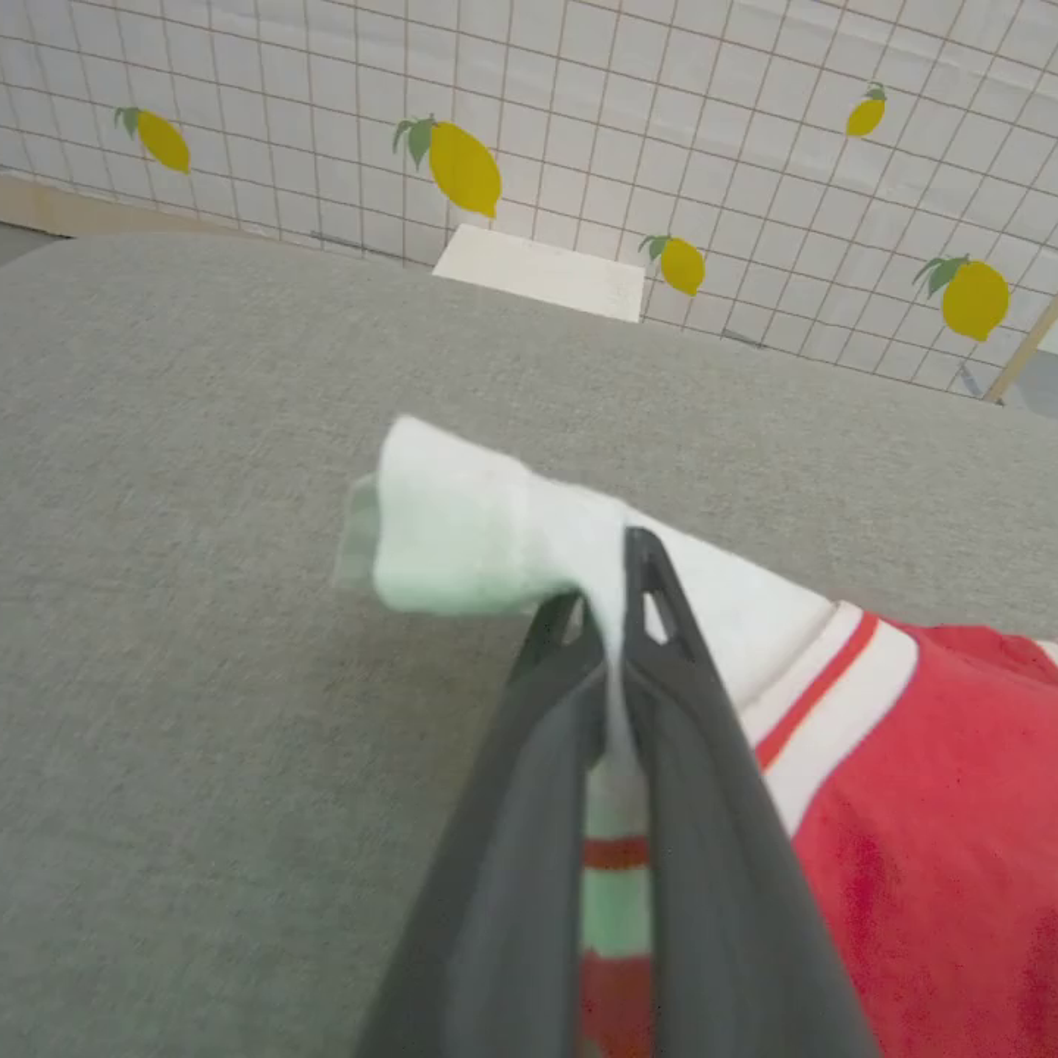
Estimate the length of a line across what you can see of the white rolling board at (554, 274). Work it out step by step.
Physical span ≈ 22.0 cm
Endpoints: (445, 248), (641, 295)
Span in pixels = √((641 - 445)² + (295 - 248)²) = 202 px
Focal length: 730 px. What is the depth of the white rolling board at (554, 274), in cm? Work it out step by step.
Depth = focal length · physical span / span in pixels = 730 · 22.0 / 202 = 79.5 cm
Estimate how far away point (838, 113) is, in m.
0.703
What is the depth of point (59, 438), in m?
0.231
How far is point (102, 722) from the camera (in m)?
0.168
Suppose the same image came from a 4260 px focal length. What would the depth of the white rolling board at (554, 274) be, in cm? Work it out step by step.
Depth = focal length · physical span / span in pixels = 4260 · 22.0 / 202 = 464.0 cm
